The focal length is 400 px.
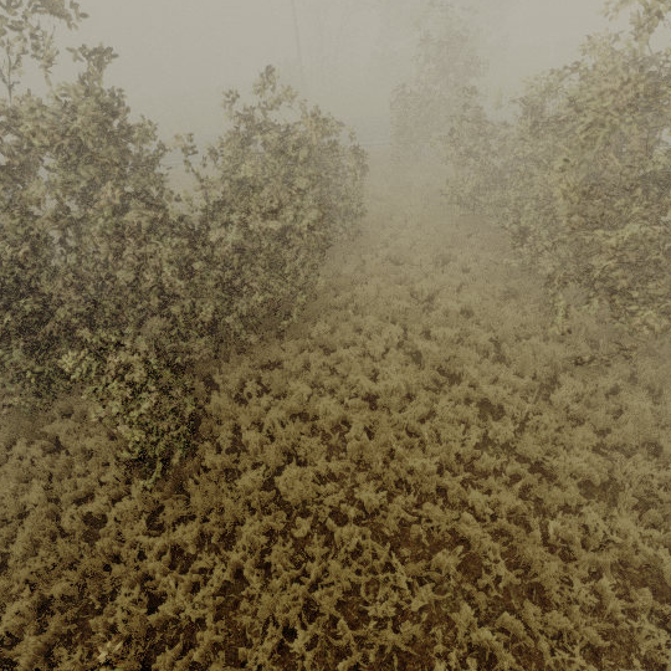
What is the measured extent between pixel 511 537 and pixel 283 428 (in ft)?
15.2

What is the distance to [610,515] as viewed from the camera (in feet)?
21.3

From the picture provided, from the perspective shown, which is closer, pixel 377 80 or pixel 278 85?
pixel 278 85

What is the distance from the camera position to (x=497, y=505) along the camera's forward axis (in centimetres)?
697

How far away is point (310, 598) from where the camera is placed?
6270 millimetres

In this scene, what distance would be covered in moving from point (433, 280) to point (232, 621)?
902cm

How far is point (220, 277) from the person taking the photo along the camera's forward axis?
939cm

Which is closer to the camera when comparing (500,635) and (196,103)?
(500,635)

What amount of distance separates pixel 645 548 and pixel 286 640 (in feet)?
17.1

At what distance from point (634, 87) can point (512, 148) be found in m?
6.29

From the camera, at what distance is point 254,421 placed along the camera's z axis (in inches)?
348

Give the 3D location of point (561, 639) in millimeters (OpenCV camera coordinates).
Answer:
(3014, 4082, 5691)

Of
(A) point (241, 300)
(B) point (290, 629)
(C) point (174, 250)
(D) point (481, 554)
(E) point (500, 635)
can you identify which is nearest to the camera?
(E) point (500, 635)

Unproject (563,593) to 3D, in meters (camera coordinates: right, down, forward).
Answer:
(3.02, 3.43, 5.63)

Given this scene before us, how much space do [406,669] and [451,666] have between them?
588 mm

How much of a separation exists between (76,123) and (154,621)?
27.9ft

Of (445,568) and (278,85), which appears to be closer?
(445,568)

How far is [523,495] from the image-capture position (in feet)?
23.6

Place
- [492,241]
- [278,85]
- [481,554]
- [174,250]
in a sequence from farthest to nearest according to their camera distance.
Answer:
[278,85] → [492,241] → [174,250] → [481,554]

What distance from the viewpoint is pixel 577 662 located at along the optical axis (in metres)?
5.15

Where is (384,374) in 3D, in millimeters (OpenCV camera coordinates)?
(1096, 881, 9231)

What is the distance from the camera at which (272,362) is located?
10.4 m
